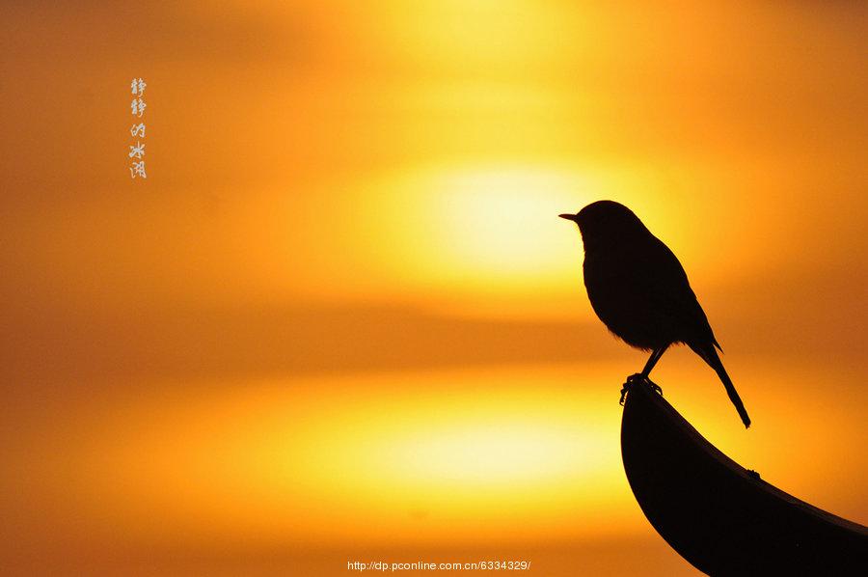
Question: i need the depth for the dark silhouette shape seen at 644,289
Report lengths in cm.
Answer: 56.7cm.

Question: Determine whether the spot at pixel 701,459 is positioned at a distance of less than 20cm from the camera.
Answer: No.

Question: Now find how far the spot at pixel 701,459 is from the dark silhouette shape seen at 644,289. Report lengths in cm.
Answer: 10.5cm.

Question: For this image, determine the depth of the spot at pixel 683,477. Report lengths in cm.
Answer: 48.8cm.

Question: Please tell me the depth of the spot at pixel 650,448 as seen from the camera. Report lengths in cm.
Answer: 49.7cm.

